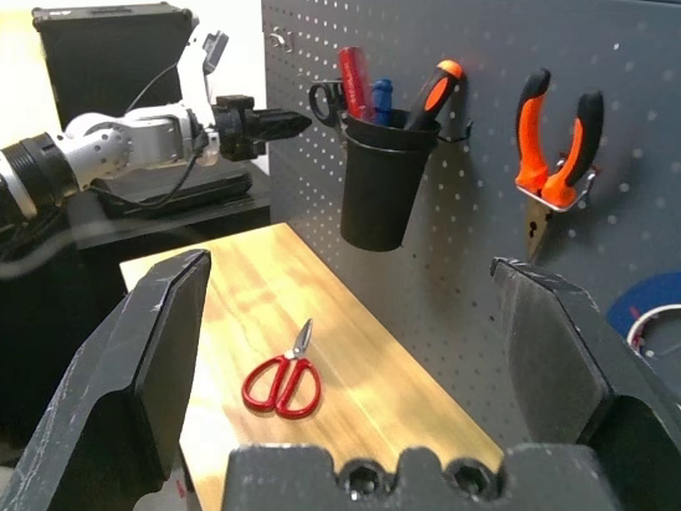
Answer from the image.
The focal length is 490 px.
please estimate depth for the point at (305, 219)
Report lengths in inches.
~31.7 inches.

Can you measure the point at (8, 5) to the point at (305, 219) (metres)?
~2.004 metres.

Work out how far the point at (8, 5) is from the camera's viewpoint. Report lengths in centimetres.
~194.0 centimetres.

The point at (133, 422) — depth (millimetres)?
~79 millimetres.

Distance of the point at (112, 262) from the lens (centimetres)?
~101.9 centimetres.

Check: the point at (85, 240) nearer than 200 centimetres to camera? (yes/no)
Yes.

